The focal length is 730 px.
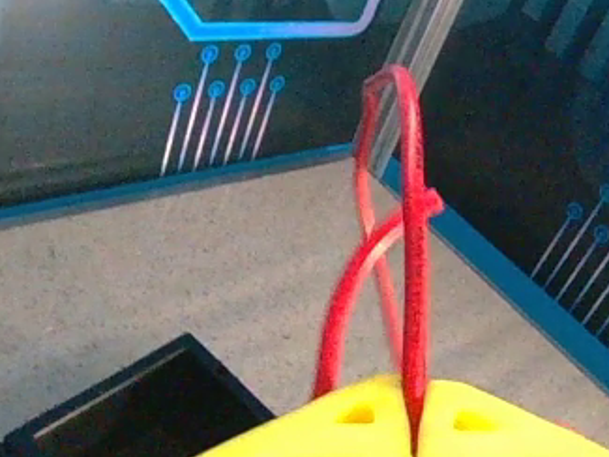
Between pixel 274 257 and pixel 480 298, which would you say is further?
pixel 480 298

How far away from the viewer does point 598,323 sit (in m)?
0.736

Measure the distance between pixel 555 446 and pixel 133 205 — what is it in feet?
2.046

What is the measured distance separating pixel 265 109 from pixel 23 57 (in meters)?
0.262

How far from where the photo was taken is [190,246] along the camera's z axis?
651mm

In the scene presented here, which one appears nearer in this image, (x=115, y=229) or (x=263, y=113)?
(x=115, y=229)

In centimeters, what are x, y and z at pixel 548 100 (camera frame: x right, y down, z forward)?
(25.1, -13.1, 72.0)

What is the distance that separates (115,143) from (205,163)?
0.372ft

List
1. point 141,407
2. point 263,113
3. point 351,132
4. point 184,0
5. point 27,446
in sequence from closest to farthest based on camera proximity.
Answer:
point 27,446 → point 141,407 → point 184,0 → point 263,113 → point 351,132

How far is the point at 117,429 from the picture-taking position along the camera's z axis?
45.9cm

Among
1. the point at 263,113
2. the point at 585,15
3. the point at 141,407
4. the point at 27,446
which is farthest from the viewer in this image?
the point at 263,113

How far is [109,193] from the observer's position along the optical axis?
2.229 feet

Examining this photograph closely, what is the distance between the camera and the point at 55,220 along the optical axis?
62.7 cm

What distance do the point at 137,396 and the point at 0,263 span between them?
19.3 centimetres

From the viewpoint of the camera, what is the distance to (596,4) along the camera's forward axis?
0.657m

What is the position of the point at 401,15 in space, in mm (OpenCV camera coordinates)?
(108, -237, 790)

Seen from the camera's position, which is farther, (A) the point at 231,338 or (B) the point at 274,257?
(B) the point at 274,257

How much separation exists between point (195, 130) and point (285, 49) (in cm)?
11.7

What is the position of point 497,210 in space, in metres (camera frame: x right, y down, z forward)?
(0.216, -0.019, 0.800)

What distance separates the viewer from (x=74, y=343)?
54.0cm

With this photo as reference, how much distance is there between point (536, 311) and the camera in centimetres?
75.8

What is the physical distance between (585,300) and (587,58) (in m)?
0.251

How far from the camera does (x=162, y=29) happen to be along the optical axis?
0.608m
